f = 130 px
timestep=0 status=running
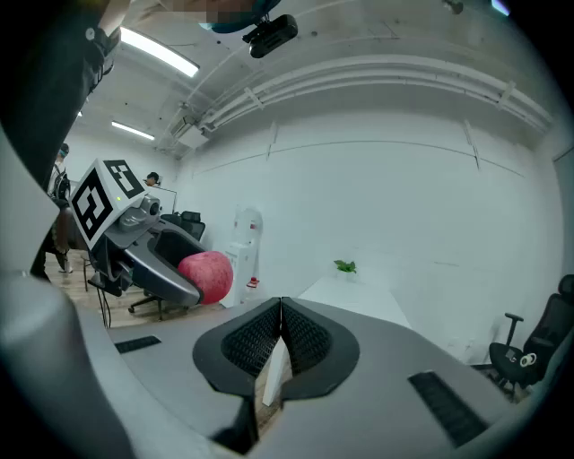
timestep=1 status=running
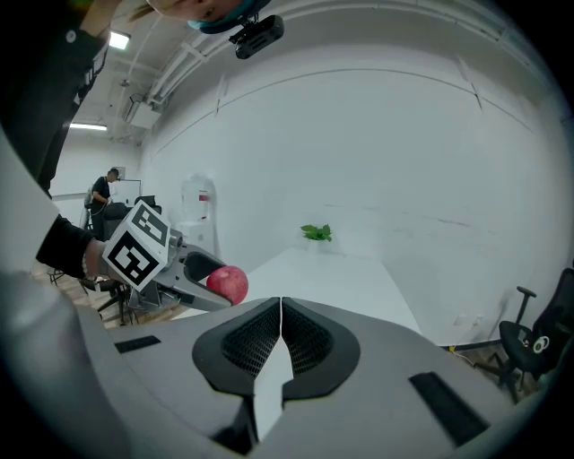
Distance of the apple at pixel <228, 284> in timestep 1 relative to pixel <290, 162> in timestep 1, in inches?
approx 35.1 inches
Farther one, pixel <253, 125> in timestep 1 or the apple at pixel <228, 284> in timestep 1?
Pixel <253, 125> in timestep 1 is further.
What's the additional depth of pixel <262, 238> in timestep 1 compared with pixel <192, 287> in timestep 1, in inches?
Around 35.6 inches deeper.
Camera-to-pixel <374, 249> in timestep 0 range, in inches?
I'd estimate 41.0 inches.
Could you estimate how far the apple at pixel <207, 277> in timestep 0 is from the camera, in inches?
Roughly 5.8 inches from the viewpoint.
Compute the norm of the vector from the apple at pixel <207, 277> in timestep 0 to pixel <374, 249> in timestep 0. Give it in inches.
approx 48.7 inches
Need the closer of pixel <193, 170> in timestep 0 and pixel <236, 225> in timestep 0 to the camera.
Pixel <236, 225> in timestep 0 sits closer.
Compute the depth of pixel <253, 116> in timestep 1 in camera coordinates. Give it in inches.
Its depth is about 37.3 inches.
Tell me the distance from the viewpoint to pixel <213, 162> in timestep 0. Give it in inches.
Looks like 95.1 inches.
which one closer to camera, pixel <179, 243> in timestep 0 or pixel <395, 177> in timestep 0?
Pixel <179, 243> in timestep 0 is nearer the lens.
